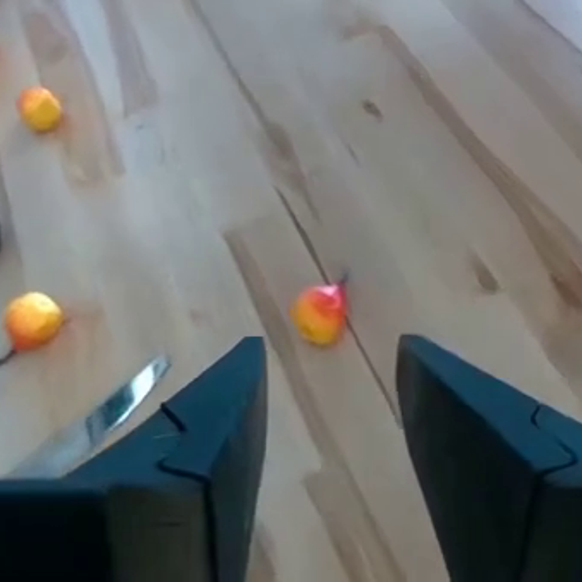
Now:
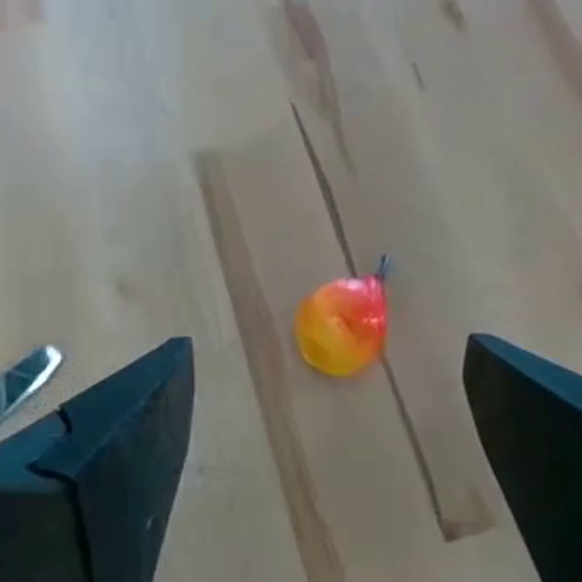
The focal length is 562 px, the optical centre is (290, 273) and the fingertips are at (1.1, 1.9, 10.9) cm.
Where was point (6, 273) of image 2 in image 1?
[129, 321]
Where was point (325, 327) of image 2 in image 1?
[313, 316]
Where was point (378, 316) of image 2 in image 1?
[343, 305]
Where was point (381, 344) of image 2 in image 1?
[348, 319]
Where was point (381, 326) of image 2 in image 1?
[346, 309]
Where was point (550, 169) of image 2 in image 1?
[444, 196]
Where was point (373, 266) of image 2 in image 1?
[338, 276]
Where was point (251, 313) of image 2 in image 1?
[270, 316]
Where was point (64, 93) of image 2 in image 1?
[142, 212]
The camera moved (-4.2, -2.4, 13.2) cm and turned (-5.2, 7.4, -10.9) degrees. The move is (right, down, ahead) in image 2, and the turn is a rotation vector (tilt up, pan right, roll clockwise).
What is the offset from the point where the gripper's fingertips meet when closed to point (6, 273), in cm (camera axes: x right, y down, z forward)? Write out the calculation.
Match in image 1: (129, 321)
Lens distortion: small
With the camera's turn undone = (129, 321) rotated by (5.2, -7.4, 10.9) degrees = (46, 231)
Disparity in y = 231 - 273 = -42 px
Pixels from centre = 231 - 273 = -42 px
Depth = (focal length · move down - pixels from centre · move ahead) / disparity = (562 · (-2.4) - (-42) · 13.2) / (-42) = (-1348.8 - (-554.4)) / (-42) = -794.4 / (-42) = 18.9 cm
Right of the camera = (x - centre x) · depth / focal length = (6 - 290) · 18.9 / 562 = -9.6 cm
Down from the camera = (y - centre y) · depth / focal length = (273 - 273) · 18.9 / 562 = 0.0 cm
Offset = (right, down, depth) - fingertips = (-9.6, 0.0, 18.9) - (1.1, 1.9, 10.9) = (-10.7, -1.9, 8.0) cm
Would closing now pinch that exact spot? no
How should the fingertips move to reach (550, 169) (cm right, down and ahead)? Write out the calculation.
Match in image 1: (444, 196)
Lens distortion: small
With the camera's turn undone = (444, 196) rotated by (5.2, -7.4, 10.9) degrees = (386, 170)
Disparity in x = 386 - 550 = -164 px
Pixels from centre = 386 - 290 = 96 px
Depth = (focal length · move right - pixels from centre · move ahead) / disparity = (562 · (-4.2) - 96 · 13.2) / (-164) = (-2360.4 - 1267.2) / (-164) = -3627.6 / (-164) = 22.1 cm
Right of the camera = (x - centre x) · depth / focal length = (550 - 290) · 22.1 / 562 = 10.2 cm
Down from the camera = (y - centre y) · depth / focal length = (169 - 273) · 22.1 / 562 = -4.1 cm
Offset = (right, down, depth) - fingertips = (10.2, -4.1, 22.1) - (1.1, 1.9, 10.9) = (9.1, -6.0, 11.2) cm
Would closing now pinch that exact spot? no
